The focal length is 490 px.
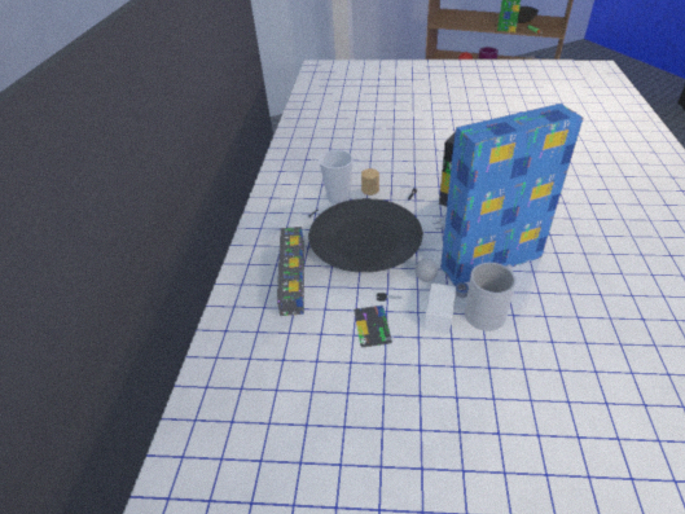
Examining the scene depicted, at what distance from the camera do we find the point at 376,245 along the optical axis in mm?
985

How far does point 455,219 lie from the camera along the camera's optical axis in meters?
0.818

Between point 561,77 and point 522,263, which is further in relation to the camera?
point 561,77

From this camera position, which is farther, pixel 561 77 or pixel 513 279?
pixel 561 77

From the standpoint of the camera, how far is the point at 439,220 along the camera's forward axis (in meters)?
1.023

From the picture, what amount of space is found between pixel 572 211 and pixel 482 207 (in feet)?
1.220

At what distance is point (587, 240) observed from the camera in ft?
3.172

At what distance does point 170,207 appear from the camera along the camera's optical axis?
43.13 inches

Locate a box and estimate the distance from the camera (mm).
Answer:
(506, 188), 775 mm

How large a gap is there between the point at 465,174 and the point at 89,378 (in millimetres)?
694

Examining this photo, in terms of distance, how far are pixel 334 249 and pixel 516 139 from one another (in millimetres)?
415

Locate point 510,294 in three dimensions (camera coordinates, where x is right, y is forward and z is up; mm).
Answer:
(269, 768, -60)

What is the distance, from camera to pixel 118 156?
2.923ft

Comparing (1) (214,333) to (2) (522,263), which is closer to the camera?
(1) (214,333)

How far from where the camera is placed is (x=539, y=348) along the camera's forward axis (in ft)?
2.571

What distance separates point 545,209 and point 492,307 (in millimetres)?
215

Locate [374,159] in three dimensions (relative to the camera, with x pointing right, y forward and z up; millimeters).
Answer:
(82, 1227, 245)

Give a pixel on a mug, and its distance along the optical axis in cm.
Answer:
(488, 304), 77.3 cm

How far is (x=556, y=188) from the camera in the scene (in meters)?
0.819
